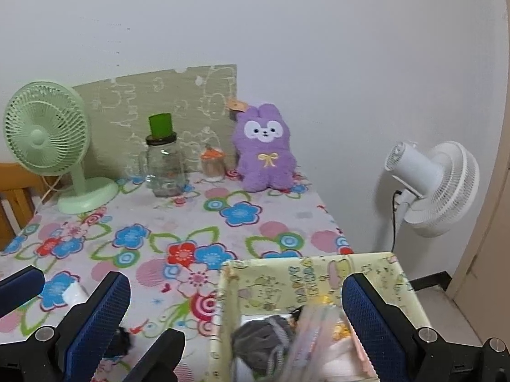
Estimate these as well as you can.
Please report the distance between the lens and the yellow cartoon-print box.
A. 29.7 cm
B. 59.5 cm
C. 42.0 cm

A.

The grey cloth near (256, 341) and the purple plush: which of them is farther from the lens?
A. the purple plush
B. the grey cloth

A.

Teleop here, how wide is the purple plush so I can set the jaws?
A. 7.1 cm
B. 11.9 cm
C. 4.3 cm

B.

